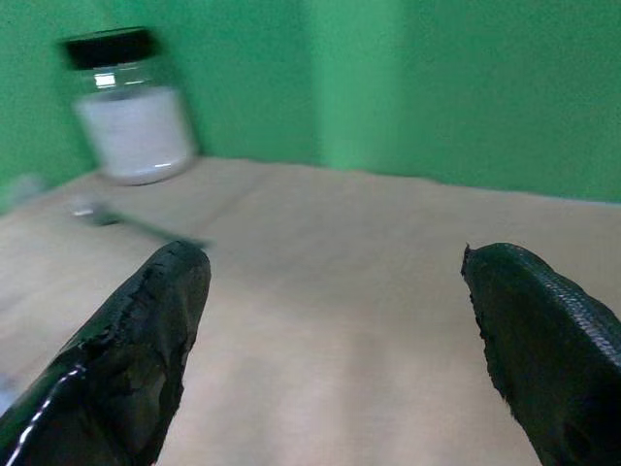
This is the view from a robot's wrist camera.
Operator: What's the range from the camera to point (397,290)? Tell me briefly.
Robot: Point (397,290) sits about 0.265 m away.
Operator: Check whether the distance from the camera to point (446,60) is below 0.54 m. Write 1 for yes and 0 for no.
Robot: 1
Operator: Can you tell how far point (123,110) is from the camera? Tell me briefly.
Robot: I'd say 0.408 m.
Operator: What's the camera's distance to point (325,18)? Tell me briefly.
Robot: Roughly 0.349 m from the viewpoint.
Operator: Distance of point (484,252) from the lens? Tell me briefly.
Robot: Close to 0.089 m.
